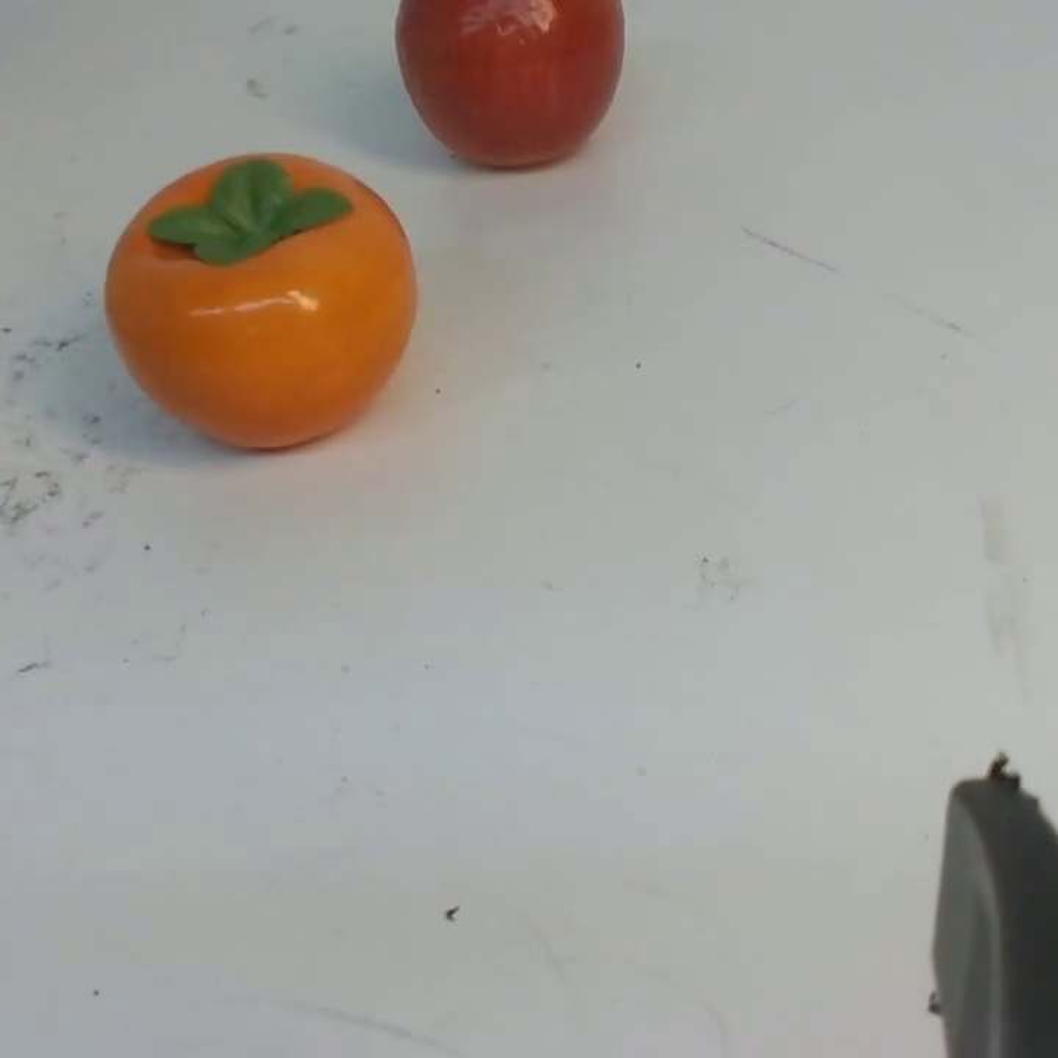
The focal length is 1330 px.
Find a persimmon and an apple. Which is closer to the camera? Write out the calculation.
Persimmon: at (257, 276), depth ≈ 33.5 cm
Apple: at (506, 60), depth ≈ 43.6 cm
Comparison: 33.5 < 43.6
Closer: persimmon
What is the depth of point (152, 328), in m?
0.340
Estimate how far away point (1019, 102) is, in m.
0.480
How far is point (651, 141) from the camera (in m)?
0.488
